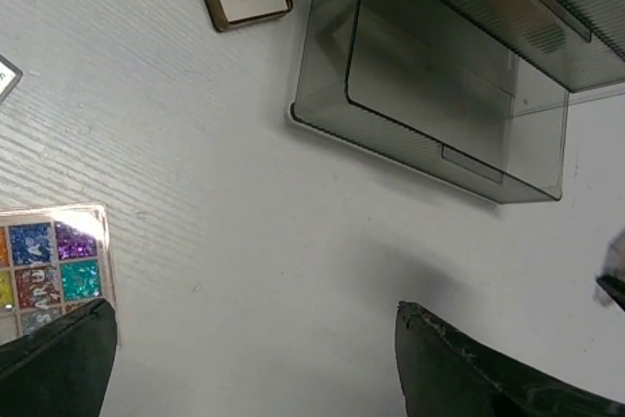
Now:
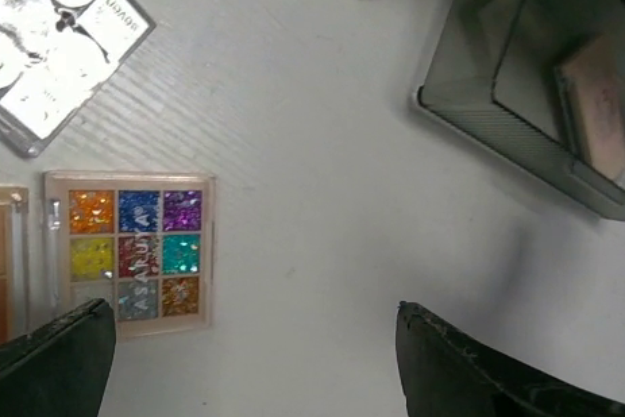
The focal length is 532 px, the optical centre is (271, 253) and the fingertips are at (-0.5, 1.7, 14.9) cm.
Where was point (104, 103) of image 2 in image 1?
out of view
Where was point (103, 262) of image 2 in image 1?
[2, 296]
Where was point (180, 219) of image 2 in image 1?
[75, 247]
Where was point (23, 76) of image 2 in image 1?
out of view
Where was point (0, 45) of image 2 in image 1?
out of view
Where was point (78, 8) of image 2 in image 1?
out of view
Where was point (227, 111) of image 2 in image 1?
[108, 145]
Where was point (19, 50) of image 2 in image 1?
out of view
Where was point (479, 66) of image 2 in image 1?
[338, 76]
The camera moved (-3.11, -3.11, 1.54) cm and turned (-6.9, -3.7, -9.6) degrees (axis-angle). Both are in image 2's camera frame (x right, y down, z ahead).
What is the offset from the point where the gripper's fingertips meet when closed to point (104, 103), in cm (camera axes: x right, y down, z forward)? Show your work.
In image 1: out of view, so can't triangulate
Estimated depth: about 21.0 cm
Right of the camera = (x - centre x) * depth / focal length = (104 - 271) * 21.0 / 532 = -6.6 cm
Down from the camera = (y - centre y) * depth / focal length = (103 - 253) * 21.0 / 532 = -5.9 cm
Offset = (right, down, depth) - fingertips = (-6.6, -5.9, 21.0) - (-0.5, 1.7, 14.9) = (-6.1, -7.6, 6.1) cm
Would closing now pinch that exact spot? no
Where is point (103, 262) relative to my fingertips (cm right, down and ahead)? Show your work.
In image 1: (2, 296)
Lens distortion: small
Corrected for the turn = (2, 296) rotated by (6.9, 3.7, 9.6) degrees = (45, 190)
Shift in y = 190 - 262 = -72 px
Pixels from centre = 190 - 253 = -63 px
Depth = (focal length * move down - pixels from centre * move ahead) / shift = (532 * (-3.11) - (-63) * 1.54) / (-72) = (-1654.52 - (-97.02)) / (-72) = -1557.5 / (-72) = 21.6 cm
Right of the camera = (x - centre x) * depth / focal length = (103 - 271) * 21.6 / 532 = -6.8 cm
Down from the camera = (y - centre y) * depth / focal length = (262 - 253) * 21.6 / 532 = 0.4 cm
Offset = (right, down, depth) - fingertips = (-6.8, 0.4, 21.6) - (-0.5, 1.7, 14.9) = (-6.3, -1.3, 6.7) cm
Would closing now pinch that exact spot? no
